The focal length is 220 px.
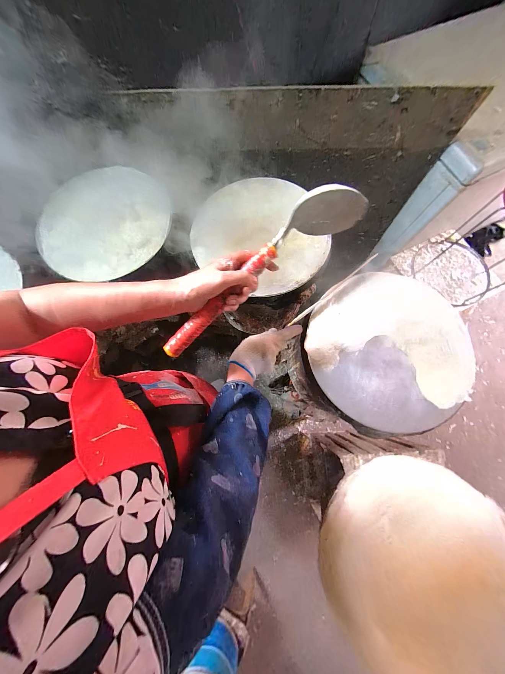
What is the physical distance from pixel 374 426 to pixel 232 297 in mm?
428

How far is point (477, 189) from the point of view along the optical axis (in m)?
0.910

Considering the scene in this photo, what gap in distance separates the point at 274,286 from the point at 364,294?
229 mm

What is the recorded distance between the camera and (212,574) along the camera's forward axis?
0.195m

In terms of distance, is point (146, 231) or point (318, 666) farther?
point (318, 666)

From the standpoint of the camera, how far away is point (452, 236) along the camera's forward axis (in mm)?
1138

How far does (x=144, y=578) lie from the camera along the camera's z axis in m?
0.164

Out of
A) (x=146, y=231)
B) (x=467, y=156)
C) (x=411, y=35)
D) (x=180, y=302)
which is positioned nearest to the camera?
(x=180, y=302)

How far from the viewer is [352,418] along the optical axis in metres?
0.497

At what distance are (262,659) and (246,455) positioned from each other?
151.1cm

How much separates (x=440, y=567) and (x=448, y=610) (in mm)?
63

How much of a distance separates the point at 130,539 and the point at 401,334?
1.963 feet

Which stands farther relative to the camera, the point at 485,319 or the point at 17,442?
the point at 485,319

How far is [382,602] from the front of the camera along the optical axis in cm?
44.8

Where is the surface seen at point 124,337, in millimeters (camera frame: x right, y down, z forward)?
(-605, 3, 1042)

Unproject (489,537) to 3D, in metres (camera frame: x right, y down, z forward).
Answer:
(0.490, 0.413, 0.455)

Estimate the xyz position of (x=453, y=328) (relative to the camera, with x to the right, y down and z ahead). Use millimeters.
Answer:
(482, -21, 528)

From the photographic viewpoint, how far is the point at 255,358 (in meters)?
0.453

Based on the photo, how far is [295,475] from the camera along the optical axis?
1222mm

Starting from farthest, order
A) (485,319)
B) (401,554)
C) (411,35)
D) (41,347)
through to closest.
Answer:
(485,319)
(411,35)
(401,554)
(41,347)

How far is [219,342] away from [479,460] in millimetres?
1698

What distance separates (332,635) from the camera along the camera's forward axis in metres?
1.027
